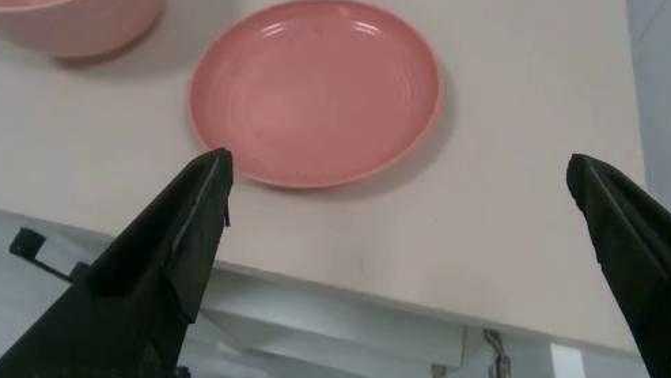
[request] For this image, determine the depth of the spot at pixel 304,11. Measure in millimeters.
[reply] 359 mm.
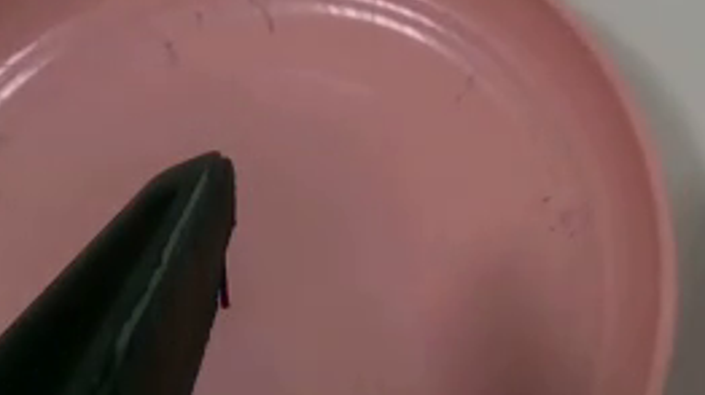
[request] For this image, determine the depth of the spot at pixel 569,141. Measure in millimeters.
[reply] 181 mm.
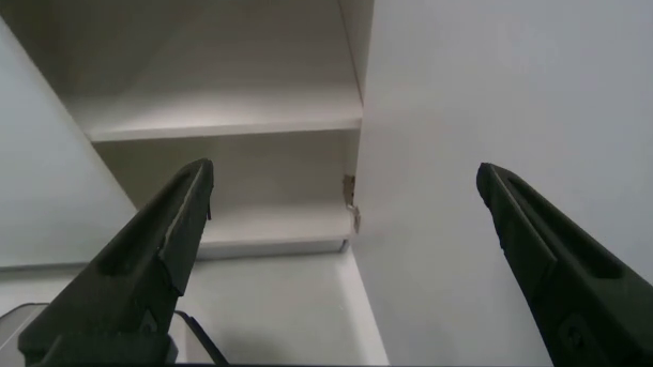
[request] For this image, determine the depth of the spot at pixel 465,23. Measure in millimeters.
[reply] 202 mm.
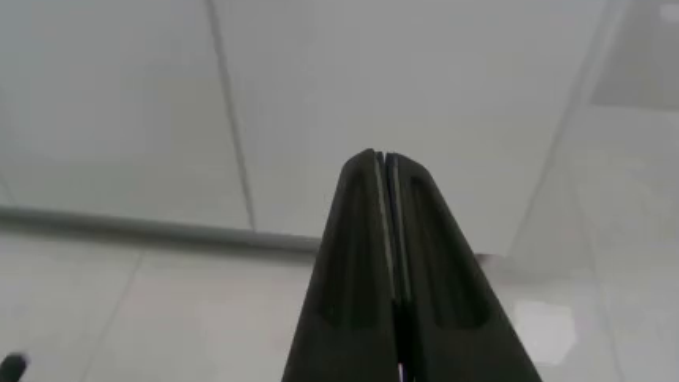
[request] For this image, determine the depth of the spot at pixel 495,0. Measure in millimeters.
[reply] 493 mm.
